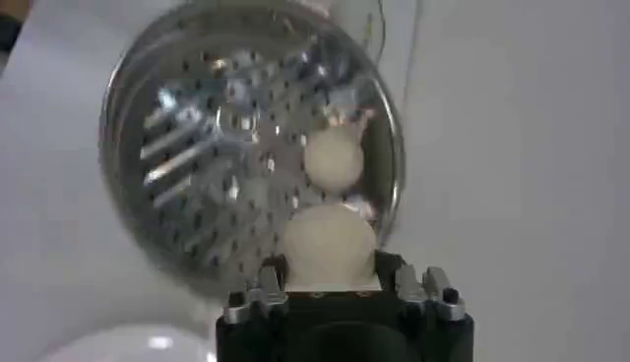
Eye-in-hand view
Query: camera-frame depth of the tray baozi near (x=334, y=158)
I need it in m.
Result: ~0.362m
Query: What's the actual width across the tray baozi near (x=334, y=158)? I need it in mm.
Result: ~68mm
